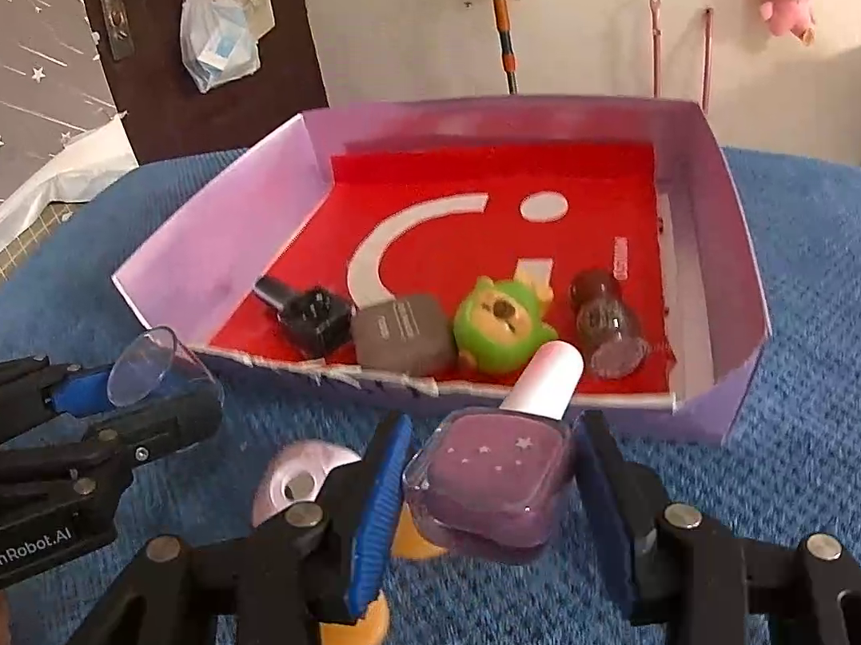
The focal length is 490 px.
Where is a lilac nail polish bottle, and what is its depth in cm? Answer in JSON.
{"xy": [487, 482], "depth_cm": 10.3}
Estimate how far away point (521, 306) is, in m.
0.218
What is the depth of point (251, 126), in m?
1.187
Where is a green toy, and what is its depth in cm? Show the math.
Location: (500, 326)
Endpoints: (497, 281), (510, 371)
Size in pixels = sqrt((510 - 497)^2 + (371 - 281)^2) = 91 px
Actual size ≈ 4.1 cm
Depth = focal length * actual size / size in pixels = 490 * 4.1 / 91 = 22.1 cm
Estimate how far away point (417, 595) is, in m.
0.156
